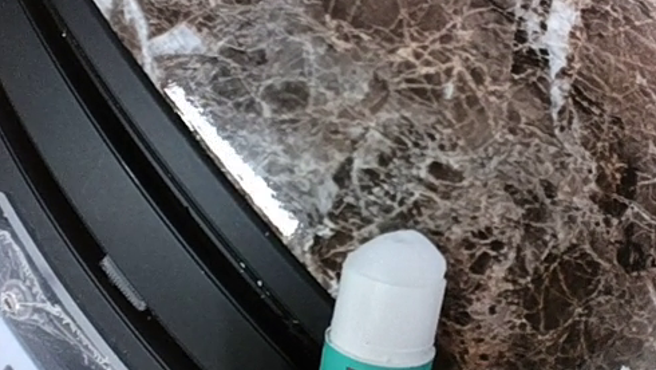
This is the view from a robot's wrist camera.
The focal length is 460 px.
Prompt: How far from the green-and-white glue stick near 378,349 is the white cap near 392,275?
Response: 0.014 m.

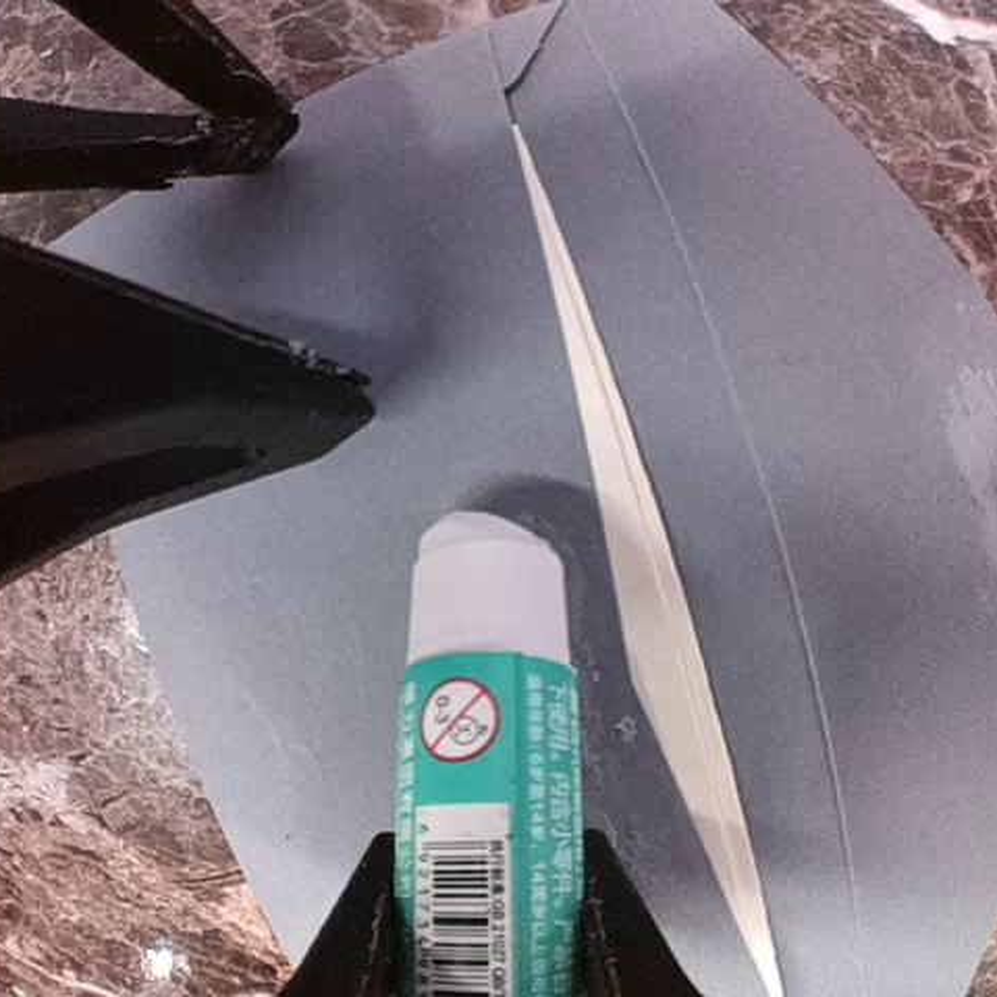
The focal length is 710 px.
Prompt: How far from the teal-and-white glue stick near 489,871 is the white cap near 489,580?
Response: 0.035 m.

